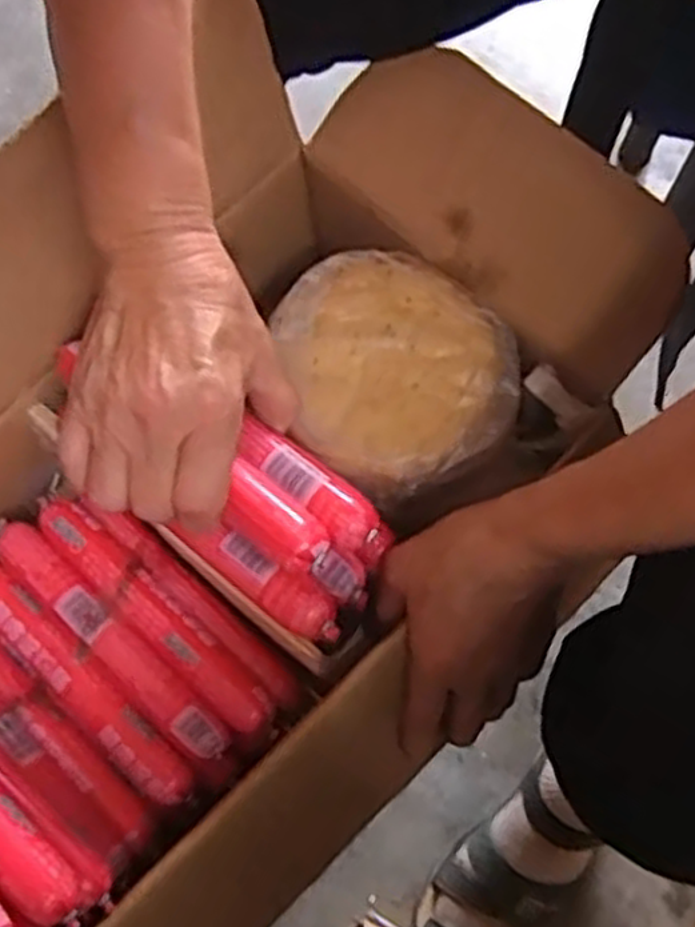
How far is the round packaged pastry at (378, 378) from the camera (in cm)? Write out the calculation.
Edge pixels: (288, 291), (490, 451)
Real span ≈ 13.1 cm
Span in pixels = sqrt((490 - 288)^2 + (451 - 291)^2) = 258 px
Focal length ≈ 920 px
Distance from the camera = focal length * real span / span in pixels = 920 * 13.1 / 258 = 46.7 cm
